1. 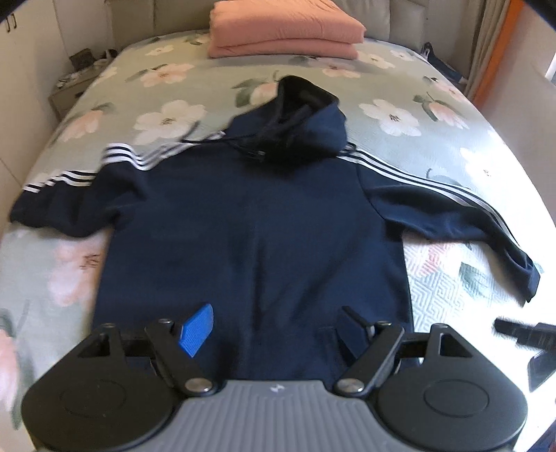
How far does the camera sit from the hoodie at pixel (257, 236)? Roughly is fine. 40 cm
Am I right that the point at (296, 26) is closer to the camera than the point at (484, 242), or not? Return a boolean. False
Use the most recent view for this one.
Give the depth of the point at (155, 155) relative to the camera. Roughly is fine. 49 cm
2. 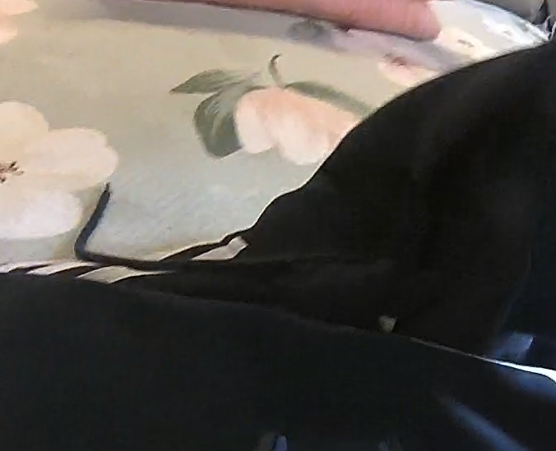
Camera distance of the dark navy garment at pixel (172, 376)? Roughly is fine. 27 cm
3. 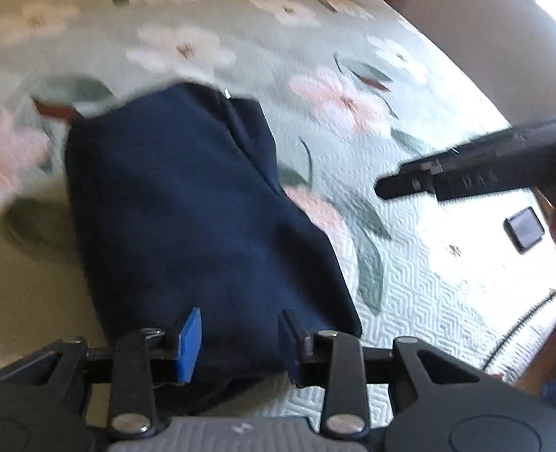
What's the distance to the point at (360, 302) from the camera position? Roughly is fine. 43 cm
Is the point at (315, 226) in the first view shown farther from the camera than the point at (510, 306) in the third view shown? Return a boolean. False
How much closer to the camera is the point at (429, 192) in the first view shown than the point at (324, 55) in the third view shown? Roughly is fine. 29 cm
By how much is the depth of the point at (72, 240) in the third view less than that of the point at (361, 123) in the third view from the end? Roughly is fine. 26 cm
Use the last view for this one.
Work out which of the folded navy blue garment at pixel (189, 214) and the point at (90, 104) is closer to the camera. The folded navy blue garment at pixel (189, 214)
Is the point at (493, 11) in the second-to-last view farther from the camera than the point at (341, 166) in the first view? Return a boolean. True
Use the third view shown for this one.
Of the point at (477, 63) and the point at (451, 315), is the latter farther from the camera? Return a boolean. False
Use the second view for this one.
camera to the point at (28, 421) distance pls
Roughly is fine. 24 cm
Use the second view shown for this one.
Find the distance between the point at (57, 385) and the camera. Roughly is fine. 25 cm
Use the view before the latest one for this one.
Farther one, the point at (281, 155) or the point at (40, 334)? The point at (281, 155)
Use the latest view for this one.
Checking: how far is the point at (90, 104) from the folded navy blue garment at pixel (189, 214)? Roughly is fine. 29 cm
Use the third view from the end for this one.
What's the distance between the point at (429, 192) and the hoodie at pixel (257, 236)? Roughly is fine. 35 cm
